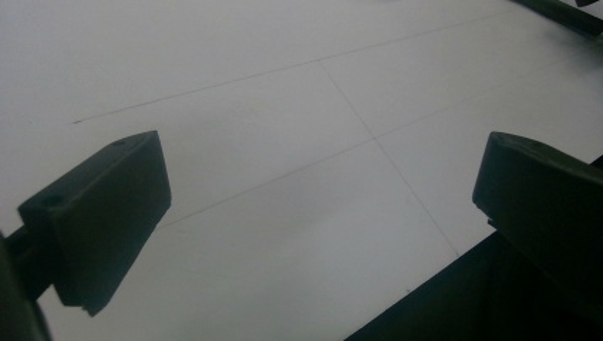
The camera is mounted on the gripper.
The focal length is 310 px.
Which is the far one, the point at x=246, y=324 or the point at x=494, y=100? The point at x=494, y=100 lies farther out.
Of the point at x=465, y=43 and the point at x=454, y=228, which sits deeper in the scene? The point at x=465, y=43 is the farther one.
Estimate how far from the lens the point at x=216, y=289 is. The camera is 176 mm from the point at x=216, y=289.
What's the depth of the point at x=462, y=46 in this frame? 343 mm or so.
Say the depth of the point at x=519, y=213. Close to 73 mm.
